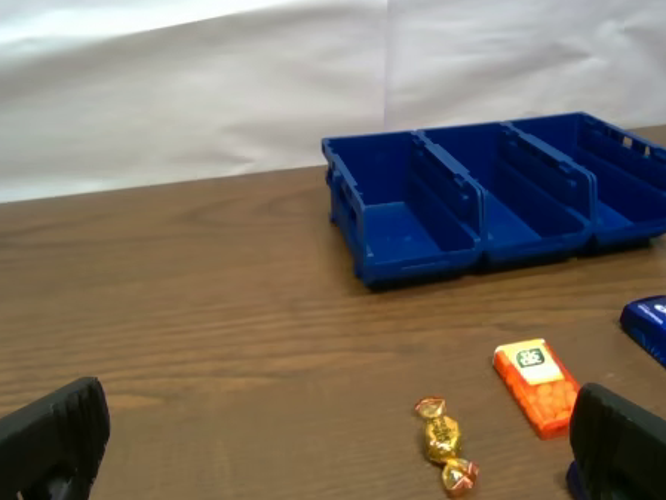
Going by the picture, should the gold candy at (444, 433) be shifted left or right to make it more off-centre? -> right
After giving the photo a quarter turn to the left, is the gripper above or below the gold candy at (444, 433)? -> below
